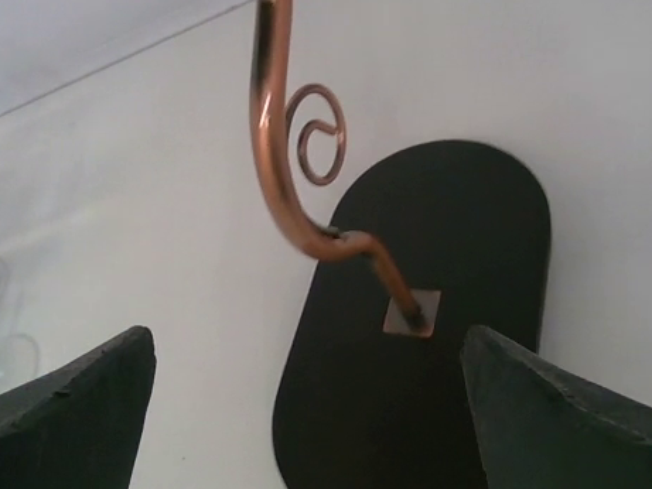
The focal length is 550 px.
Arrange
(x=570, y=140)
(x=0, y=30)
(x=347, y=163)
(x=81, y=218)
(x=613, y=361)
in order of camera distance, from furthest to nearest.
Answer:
(x=0, y=30), (x=81, y=218), (x=347, y=163), (x=570, y=140), (x=613, y=361)

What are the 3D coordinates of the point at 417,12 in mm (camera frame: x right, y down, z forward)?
(69, -176, 428)

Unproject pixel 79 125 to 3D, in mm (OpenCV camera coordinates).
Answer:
(-236, -114, 527)

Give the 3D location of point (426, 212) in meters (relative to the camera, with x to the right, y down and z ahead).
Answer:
(0.055, -0.017, 0.308)

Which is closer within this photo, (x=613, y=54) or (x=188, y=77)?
(x=613, y=54)

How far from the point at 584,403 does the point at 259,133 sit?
0.323 ft

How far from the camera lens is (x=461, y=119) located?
356mm

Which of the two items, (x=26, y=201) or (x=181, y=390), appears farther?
(x=26, y=201)

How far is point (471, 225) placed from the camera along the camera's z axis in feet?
0.96

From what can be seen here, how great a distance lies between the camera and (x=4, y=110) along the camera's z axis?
25.17 inches

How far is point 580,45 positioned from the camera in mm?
352

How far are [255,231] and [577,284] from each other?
0.20 metres

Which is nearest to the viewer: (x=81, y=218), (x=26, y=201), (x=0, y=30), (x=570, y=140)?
(x=570, y=140)

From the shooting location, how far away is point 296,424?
10.65 inches

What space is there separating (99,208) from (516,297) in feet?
1.10

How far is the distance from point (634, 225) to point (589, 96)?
93mm

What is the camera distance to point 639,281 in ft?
0.86

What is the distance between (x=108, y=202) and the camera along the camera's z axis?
44.6cm

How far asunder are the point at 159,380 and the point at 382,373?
0.15 meters

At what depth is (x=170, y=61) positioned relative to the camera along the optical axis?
0.53 meters

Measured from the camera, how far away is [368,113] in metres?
0.39

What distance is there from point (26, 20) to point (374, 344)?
507mm
